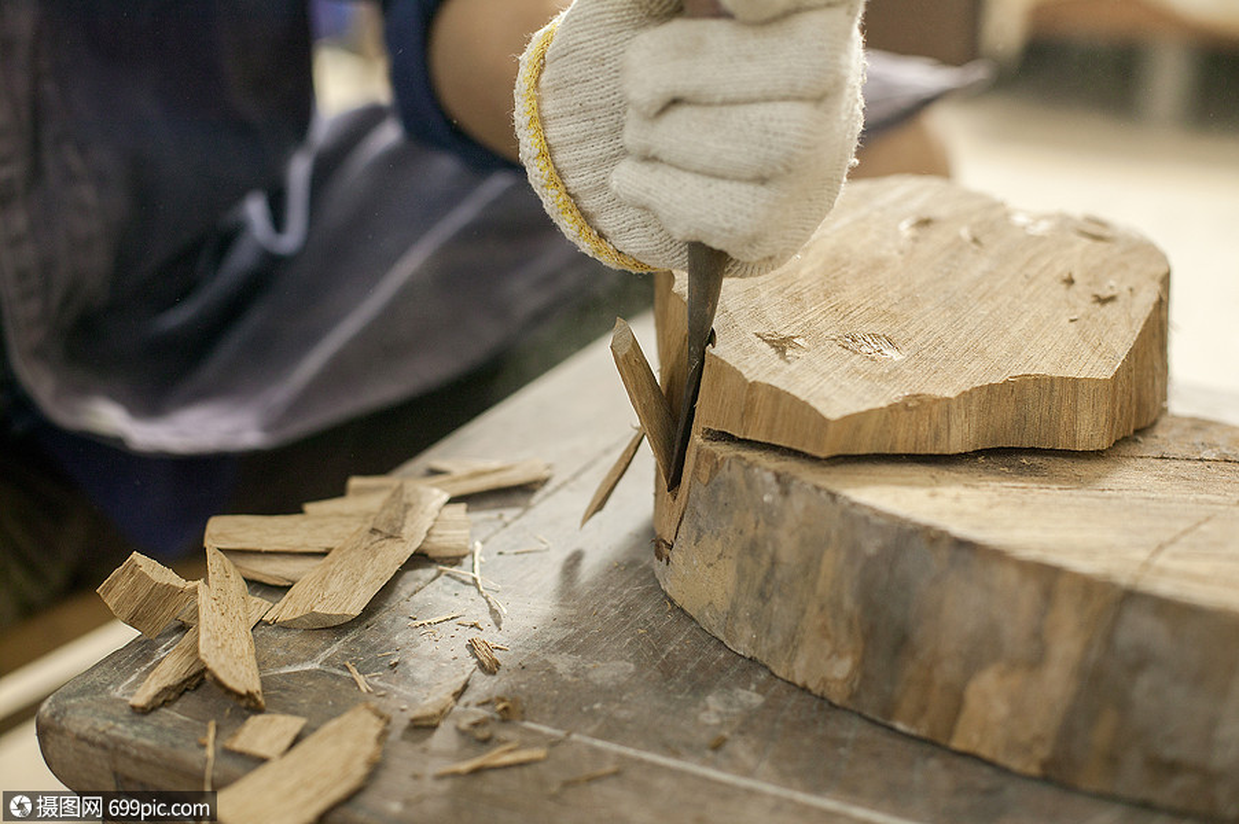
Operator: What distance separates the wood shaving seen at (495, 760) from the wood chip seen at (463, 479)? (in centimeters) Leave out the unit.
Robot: 18.8
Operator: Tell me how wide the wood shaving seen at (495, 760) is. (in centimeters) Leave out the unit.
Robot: 0.6
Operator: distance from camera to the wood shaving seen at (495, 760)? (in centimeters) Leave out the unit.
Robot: 44.5
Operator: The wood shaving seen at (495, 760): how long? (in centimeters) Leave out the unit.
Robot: 3.5
